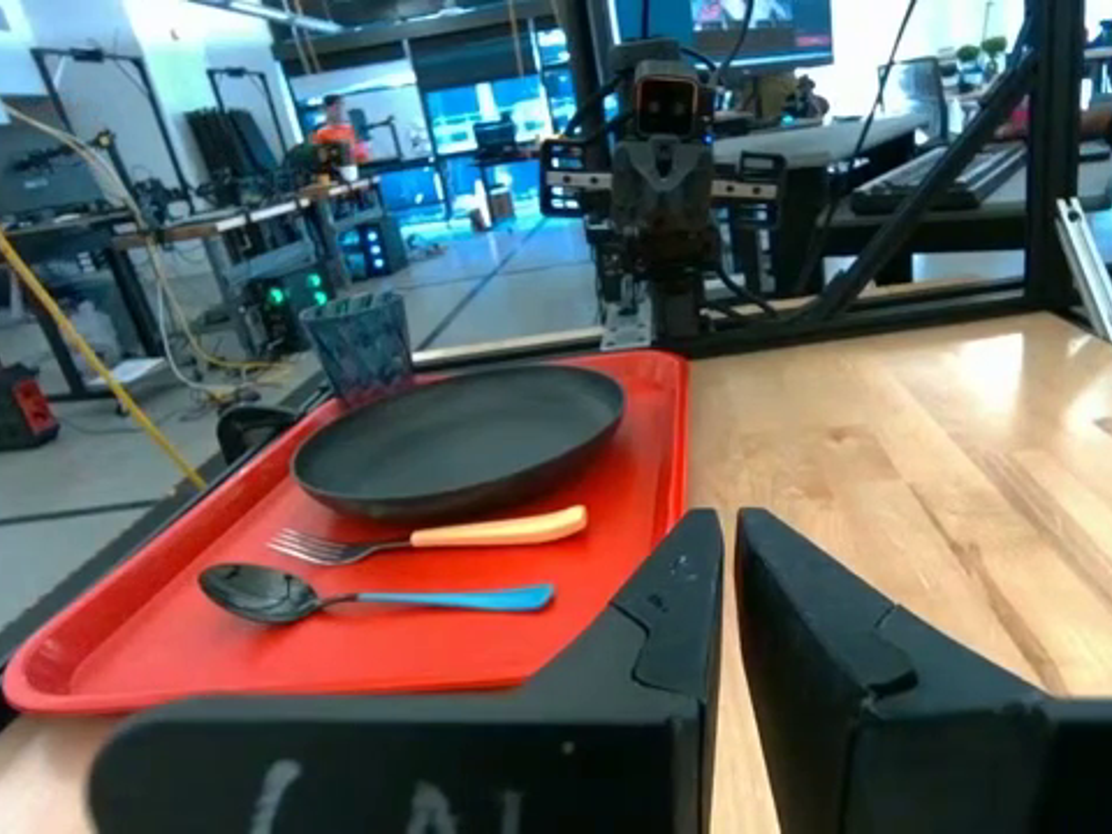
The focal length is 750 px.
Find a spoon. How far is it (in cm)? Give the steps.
Position in the image: (262, 594)
Edges: (201, 589), (523, 611)
Apparent size = √((523 - 201)² + (611 - 589)²) = 323 px
Physical size ≈ 18.1 cm
Distance from the camera = focal length · physical size / apparent size = 750 · 18.1 / 323 = 42.0 cm
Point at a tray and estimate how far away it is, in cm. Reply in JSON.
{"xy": [144, 647], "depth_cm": 42.6}
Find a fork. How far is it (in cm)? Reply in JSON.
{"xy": [554, 524], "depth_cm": 46.0}
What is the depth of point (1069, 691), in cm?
29.9
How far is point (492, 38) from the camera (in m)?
5.096
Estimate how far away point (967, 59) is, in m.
4.129
